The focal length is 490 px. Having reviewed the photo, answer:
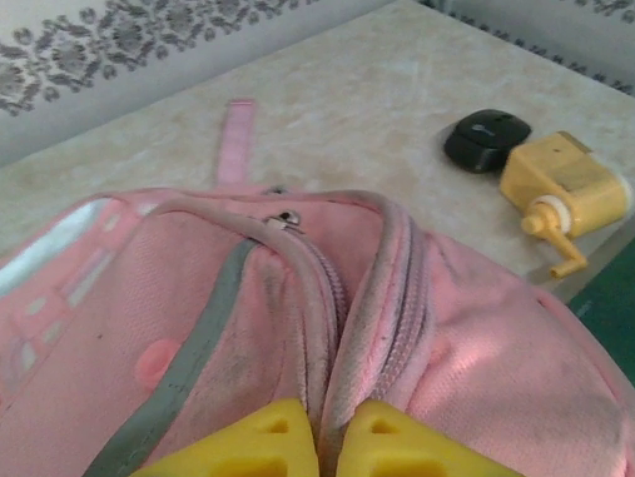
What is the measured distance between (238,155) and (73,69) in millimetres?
179

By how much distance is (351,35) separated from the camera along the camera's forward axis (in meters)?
0.632

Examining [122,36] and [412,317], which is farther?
[122,36]

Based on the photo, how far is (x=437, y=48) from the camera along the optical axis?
61.1cm

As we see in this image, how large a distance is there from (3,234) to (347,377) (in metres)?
0.417

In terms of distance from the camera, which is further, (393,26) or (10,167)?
(393,26)

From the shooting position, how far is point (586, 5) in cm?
59.6

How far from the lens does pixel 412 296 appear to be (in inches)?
4.28

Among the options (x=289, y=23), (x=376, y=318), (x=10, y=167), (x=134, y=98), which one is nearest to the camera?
(x=376, y=318)

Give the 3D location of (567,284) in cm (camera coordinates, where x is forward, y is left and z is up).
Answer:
(36.5, -18.8, -3.5)

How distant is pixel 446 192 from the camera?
43.6cm

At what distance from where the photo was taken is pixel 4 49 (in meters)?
0.428

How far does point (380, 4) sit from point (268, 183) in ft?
1.292

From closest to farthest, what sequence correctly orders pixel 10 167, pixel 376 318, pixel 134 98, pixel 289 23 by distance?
1. pixel 376 318
2. pixel 10 167
3. pixel 134 98
4. pixel 289 23

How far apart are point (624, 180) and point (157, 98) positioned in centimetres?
46.1

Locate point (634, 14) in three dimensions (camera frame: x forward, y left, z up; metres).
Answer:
(0.562, -0.364, 0.257)

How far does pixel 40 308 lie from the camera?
0.277m

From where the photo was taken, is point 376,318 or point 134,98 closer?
point 376,318

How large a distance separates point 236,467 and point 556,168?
1.254 ft

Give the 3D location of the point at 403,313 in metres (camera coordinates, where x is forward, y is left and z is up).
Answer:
(0.104, -0.018, -0.016)

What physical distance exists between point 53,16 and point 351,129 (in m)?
0.288

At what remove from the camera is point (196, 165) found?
46.3cm

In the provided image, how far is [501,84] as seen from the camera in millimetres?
554
